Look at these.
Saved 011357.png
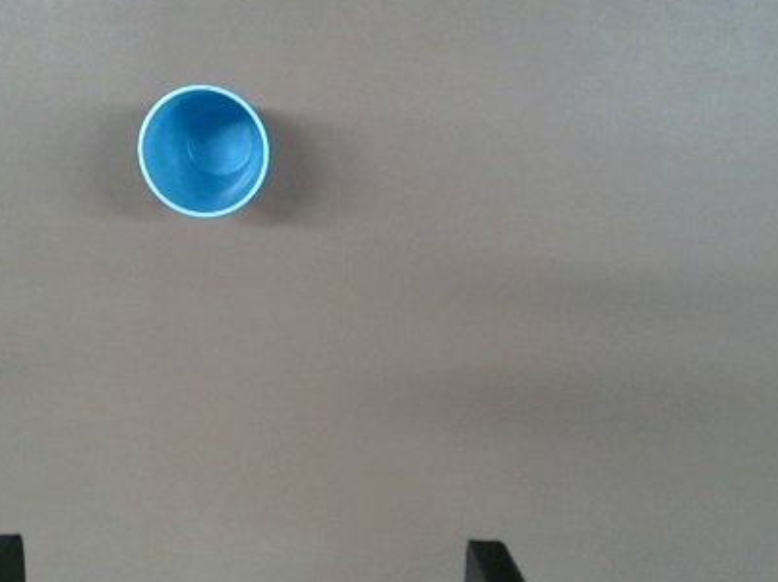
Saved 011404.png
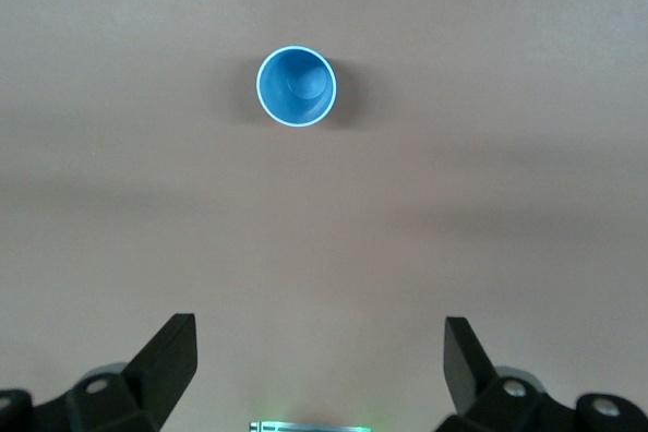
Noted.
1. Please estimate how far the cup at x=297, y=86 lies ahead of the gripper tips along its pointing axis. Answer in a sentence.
In the gripper's forward direction, the gap from the tips to the cup at x=297, y=86 measures 36.7 cm.
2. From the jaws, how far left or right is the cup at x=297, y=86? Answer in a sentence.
Laterally, the cup at x=297, y=86 lies away from the gripper tips by 5.2 cm to the left.
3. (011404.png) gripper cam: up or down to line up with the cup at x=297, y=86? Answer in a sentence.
To face the cup at x=297, y=86 head-on, the arm should shift in its camera frame up.
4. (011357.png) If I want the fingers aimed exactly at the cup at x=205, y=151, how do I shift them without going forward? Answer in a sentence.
Depth aside, aligning with the cup at x=205, y=151 needs a move of 5.5 cm to the left and 11.1 cm up.
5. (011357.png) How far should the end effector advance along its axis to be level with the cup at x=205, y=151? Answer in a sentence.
Ignoring sideways offset, the cup at x=205, y=151 is ahead of the fingertips along the gripper's axis by 39.9 cm.
